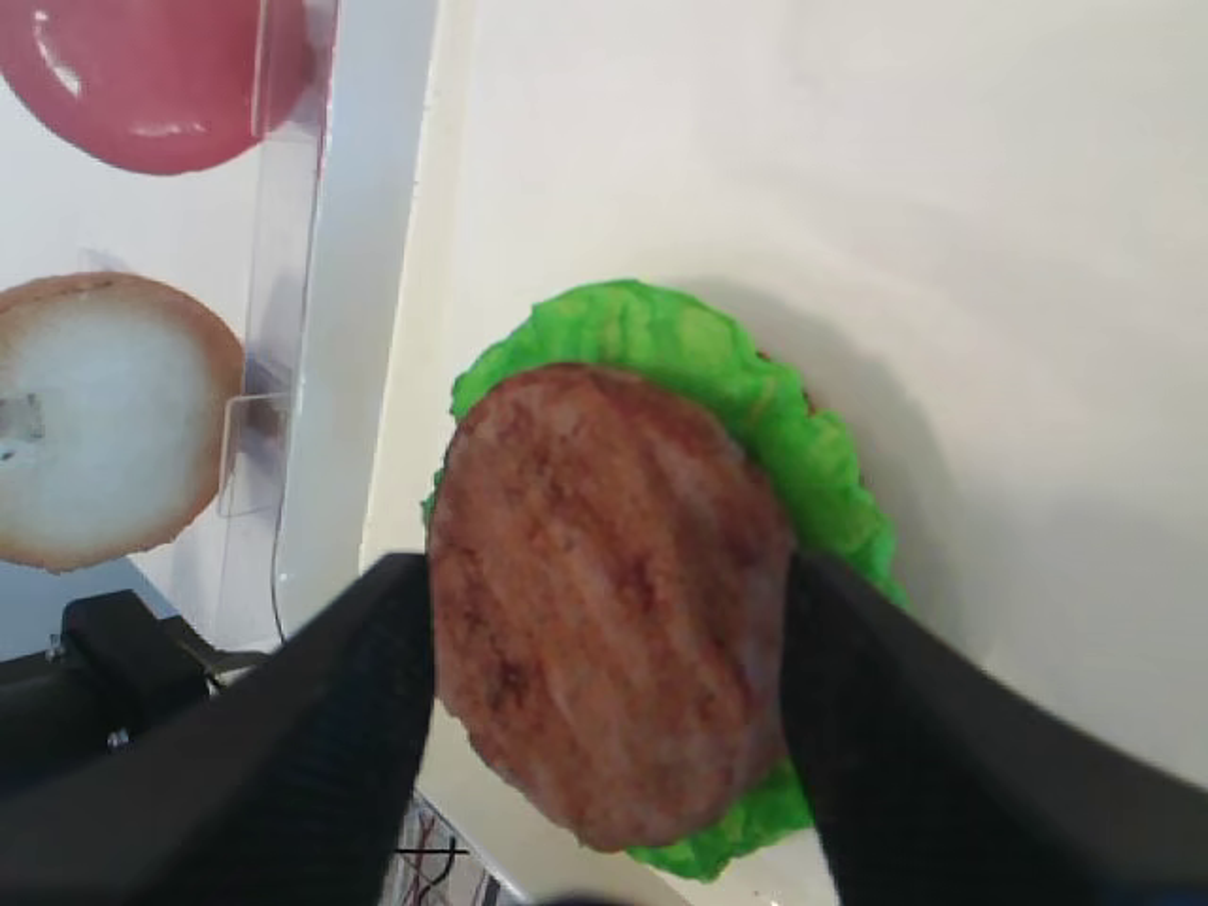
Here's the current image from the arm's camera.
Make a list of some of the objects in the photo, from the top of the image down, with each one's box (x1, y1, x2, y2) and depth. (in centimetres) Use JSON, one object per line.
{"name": "red plastic object", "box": [0, 0, 313, 176], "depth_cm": 24.8}
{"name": "toy bread bun", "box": [0, 272, 243, 572], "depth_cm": 28.1}
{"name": "green toy lettuce", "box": [451, 281, 906, 881], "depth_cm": 18.0}

